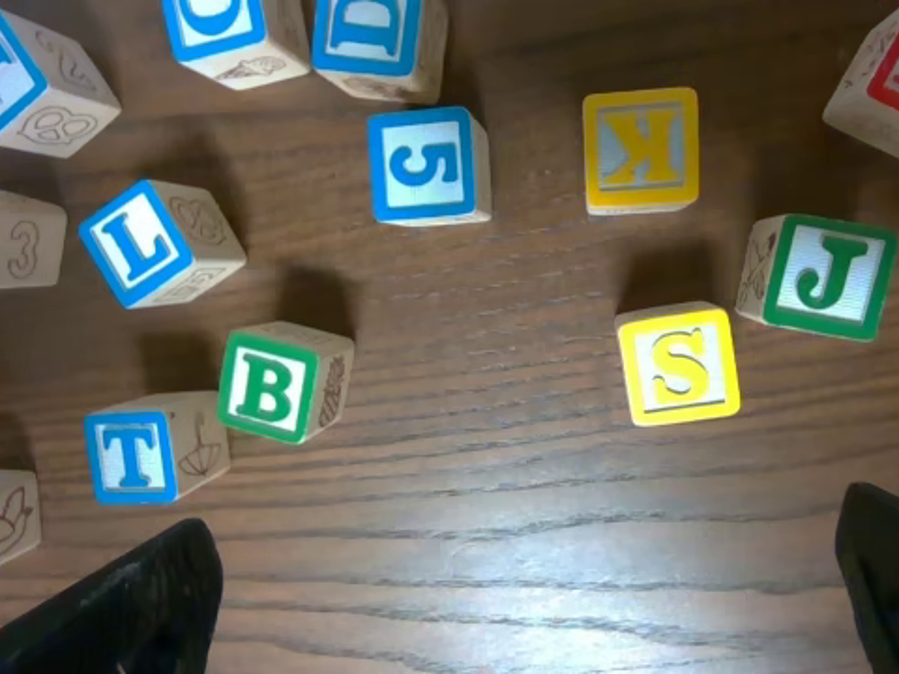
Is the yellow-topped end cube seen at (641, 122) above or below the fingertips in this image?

Above

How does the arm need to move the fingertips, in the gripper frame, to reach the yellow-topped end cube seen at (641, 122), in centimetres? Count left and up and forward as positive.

-3, +6, +10

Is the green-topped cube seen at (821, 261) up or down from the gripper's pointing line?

up

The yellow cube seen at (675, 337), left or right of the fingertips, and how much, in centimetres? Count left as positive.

-4

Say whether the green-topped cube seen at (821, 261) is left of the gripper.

No

